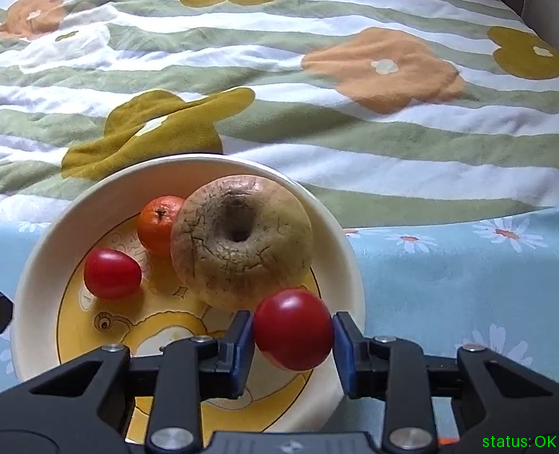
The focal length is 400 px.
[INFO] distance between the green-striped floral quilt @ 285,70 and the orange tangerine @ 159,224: 52.0 cm
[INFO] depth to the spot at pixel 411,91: 61.6 cm
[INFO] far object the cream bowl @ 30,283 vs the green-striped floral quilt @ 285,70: the green-striped floral quilt
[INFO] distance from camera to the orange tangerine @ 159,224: 23.0 cm
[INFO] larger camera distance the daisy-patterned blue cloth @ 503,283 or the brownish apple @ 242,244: the daisy-patterned blue cloth
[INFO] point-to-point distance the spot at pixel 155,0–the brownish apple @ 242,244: 88.1 cm
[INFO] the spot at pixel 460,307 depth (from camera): 23.2 cm
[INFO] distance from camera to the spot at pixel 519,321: 22.3 cm
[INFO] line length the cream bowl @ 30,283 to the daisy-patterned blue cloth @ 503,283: 30.1 cm
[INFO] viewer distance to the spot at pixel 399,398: 7.1 cm
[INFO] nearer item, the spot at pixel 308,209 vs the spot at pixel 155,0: the spot at pixel 308,209
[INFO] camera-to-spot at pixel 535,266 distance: 24.5 cm
